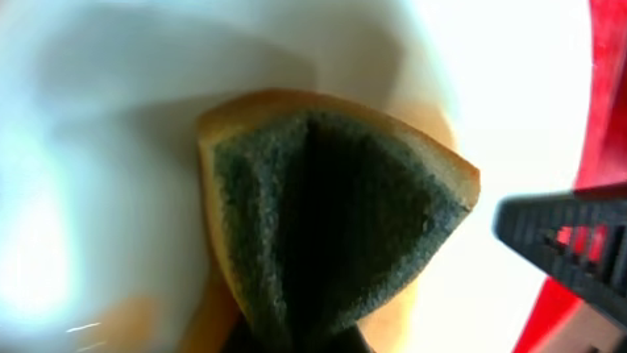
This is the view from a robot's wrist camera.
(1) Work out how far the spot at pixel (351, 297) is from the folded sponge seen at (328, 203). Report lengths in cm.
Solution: Measured point to point, the spot at pixel (351, 297) and the folded sponge seen at (328, 203) are 1.7 centimetres apart.
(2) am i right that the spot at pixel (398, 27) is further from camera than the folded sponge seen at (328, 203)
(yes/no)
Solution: Yes
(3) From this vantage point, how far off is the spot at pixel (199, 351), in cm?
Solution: Relative to the camera, the spot at pixel (199, 351) sits at a depth of 9.4 centimetres.
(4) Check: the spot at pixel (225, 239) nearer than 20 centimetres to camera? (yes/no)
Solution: Yes
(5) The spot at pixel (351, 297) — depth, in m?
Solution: The camera is separated from the spot at pixel (351, 297) by 0.076 metres.
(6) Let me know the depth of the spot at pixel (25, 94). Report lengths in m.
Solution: From where the picture was taken, the spot at pixel (25, 94) is about 0.060 metres away.
